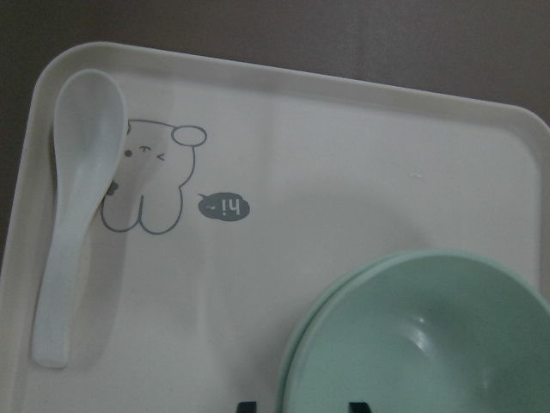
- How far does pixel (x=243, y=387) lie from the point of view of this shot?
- about 21 cm
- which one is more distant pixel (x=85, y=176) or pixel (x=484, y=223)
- pixel (x=484, y=223)
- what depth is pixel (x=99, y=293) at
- about 21 cm
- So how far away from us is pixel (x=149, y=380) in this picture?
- about 21 cm
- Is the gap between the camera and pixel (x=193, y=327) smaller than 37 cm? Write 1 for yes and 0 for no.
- 1
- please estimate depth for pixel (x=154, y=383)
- about 21 cm
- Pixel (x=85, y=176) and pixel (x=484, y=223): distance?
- about 23 cm
